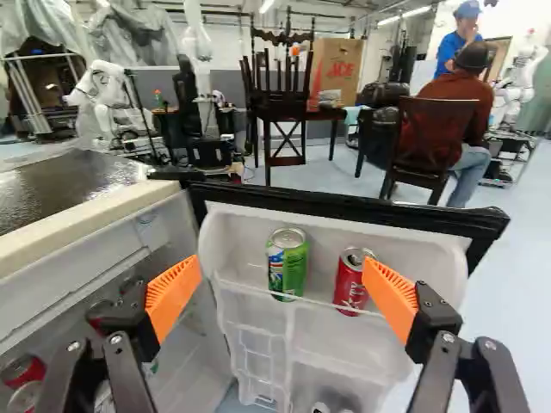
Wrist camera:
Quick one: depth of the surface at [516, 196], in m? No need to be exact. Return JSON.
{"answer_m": 2.07}

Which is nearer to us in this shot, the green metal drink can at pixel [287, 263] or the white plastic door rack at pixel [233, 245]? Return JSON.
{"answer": "green metal drink can"}

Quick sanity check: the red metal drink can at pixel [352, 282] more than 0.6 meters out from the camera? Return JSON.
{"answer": false}

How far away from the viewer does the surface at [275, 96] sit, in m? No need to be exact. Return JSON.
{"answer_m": 1.86}

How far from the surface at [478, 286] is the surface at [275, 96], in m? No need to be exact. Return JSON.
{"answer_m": 2.03}

